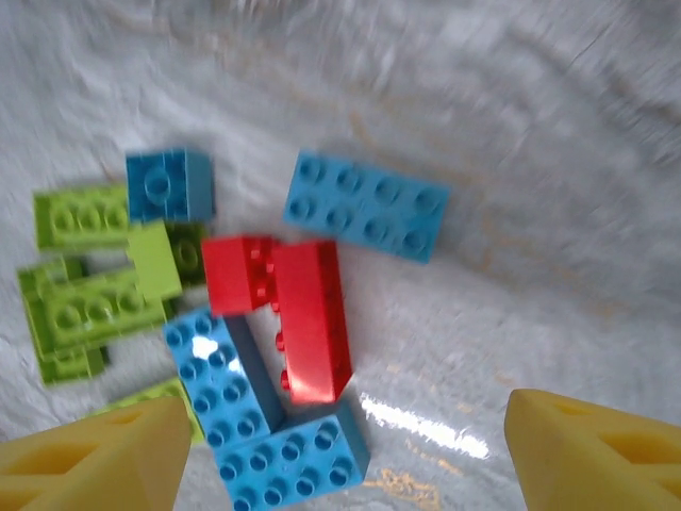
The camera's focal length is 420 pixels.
> Forward distance along the gripper's pointing direction, fingertips to the small blue brick at [313, 458]?
About 0.055 m.
> How far left or right should I steer the arm to line up with the small blue brick at [313, 458]?
0.013 m to the left.
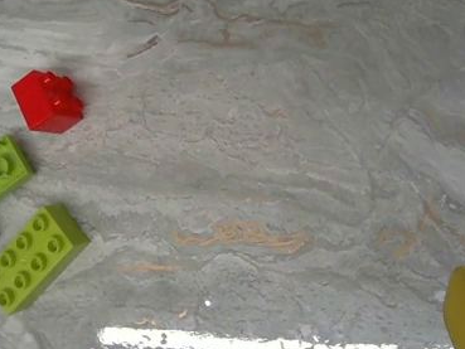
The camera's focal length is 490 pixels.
> Forward distance along the gripper's pointing direction, fingertips to the lime green brick at [51, 241]?
About 0.157 m.
> How far left or right should I steer the arm to line up with the lime green brick at [51, 241]?
0.087 m to the left.
